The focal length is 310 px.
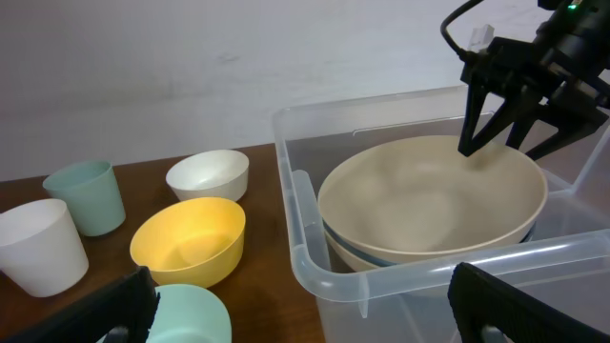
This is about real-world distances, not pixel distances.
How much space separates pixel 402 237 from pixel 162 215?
268 millimetres

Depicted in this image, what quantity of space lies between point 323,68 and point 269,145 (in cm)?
18.3

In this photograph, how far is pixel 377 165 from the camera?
38.8cm

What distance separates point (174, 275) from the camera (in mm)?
277

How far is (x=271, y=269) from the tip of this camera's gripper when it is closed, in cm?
25.0

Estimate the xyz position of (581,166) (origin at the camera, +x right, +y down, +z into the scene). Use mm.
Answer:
(343, -7, 381)

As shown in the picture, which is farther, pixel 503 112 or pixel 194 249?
pixel 194 249

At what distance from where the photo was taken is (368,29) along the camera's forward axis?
56.4cm

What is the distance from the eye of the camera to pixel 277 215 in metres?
0.41

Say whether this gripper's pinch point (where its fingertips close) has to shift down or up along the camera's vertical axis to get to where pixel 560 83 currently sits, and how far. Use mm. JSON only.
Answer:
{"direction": "up", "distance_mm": 104}

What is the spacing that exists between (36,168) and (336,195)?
61.6 cm

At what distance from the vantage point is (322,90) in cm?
60.5

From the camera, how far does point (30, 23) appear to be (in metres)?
0.49

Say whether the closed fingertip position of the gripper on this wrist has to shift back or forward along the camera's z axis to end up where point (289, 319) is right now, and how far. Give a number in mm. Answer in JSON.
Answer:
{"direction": "forward", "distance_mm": 181}

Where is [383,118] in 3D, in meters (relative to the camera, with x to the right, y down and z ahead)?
(0.097, -0.068, 0.389)

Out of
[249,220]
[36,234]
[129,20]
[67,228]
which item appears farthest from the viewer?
[129,20]

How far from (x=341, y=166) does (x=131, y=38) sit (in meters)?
0.43

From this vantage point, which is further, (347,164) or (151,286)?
(347,164)

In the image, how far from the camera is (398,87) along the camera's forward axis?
2.046 feet

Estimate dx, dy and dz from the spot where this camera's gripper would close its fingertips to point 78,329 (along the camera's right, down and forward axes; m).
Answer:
(-0.047, -0.001, -0.031)

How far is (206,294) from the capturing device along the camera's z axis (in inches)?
10.21

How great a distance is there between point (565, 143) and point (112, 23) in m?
0.64

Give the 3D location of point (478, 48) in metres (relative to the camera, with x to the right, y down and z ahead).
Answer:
(0.180, -0.130, 0.321)

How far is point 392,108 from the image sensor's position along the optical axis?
38.5cm

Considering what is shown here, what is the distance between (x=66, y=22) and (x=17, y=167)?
0.999 ft

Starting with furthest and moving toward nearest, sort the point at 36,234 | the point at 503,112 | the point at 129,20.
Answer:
1. the point at 129,20
2. the point at 36,234
3. the point at 503,112

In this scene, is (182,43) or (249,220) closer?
(249,220)
